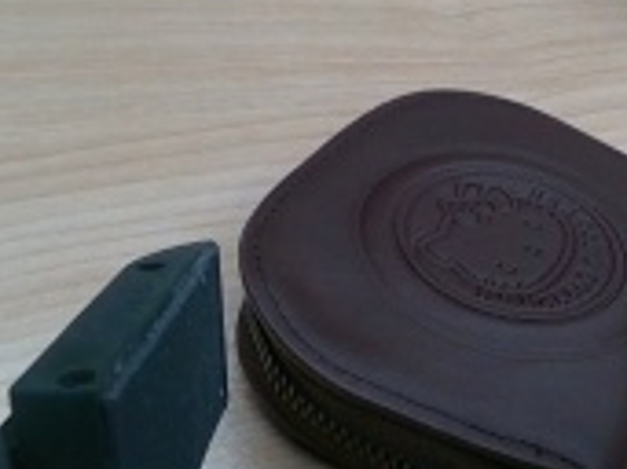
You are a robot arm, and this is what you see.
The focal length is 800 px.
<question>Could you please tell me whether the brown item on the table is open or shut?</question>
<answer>It appears to be shut.</answer>
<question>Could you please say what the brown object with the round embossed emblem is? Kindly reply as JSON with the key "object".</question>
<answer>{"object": "zippered pouch"}</answer>
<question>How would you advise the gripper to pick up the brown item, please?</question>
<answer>Grip it gently across its opposite sides, keeping clear of the zip pull and not squeezing too hard.</answer>
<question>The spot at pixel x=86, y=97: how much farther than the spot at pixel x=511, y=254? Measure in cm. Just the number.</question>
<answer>7.1</answer>
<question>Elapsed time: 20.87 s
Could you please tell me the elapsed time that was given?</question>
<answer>20.87 s</answer>
